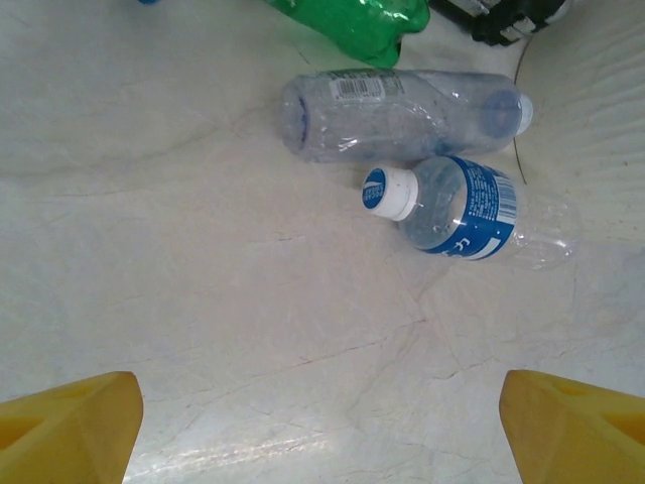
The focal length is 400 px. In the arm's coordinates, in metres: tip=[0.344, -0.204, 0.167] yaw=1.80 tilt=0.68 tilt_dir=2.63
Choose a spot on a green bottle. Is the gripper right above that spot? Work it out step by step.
Green bottle: pixel (353, 24)
Spot straight below the gripper: (194, 313)
Gap right in the image ≈ 0.078 m
Gap up in the image ≈ 0.162 m
Image right, in the arm's axes = (cos(yaw), sin(yaw)) = (cos(1.80), sin(1.80)) = (-0.227, 0.974)
Image up, in the arm's axes = (-sin(yaw), cos(yaw)) = (-0.974, -0.227)
Move = gap right × image right + gap up × image up = 0.078 × (-0.227, 0.974) + 0.162 × (-0.974, -0.227) = (-0.175, 0.039) m
New position = tip + move = (0.344, -0.204) + (-0.175, 0.039) = (0.169, -0.165) m
Length of the move = √((-0.175)² + 0.039²) = 0.179 m
Lined up (within 0.02 m)? 0.179 ≥ 0.02, so no
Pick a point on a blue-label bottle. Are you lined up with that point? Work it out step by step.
Blue-label bottle: pixel (464, 212)
Spot straight below the gripper: (194, 313)
Gap right in the image ≈ 0.137 m
Gap up in the image ≈ 0.056 m
Image right, in the arm's axes = (cos(yaw), sin(yaw)) = (cos(1.80), sin(1.80)) = (-0.227, 0.974)
Image up, in the arm's axes = (-sin(yaw), cos(yaw)) = (-0.974, -0.227)
Move = gap right × image right + gap up × image up = 0.137 × (-0.227, 0.974) + 0.056 × (-0.974, -0.227) = (-0.086, 0.121) m
New position = tip + move = (0.344, -0.204) + (-0.086, 0.121) = (0.258, -0.083) m
Length of the move = √((-0.086)² + 0.121²) = 0.148 m
Lined up (within 0.02 m)? 0.148 ≥ 0.02, so no
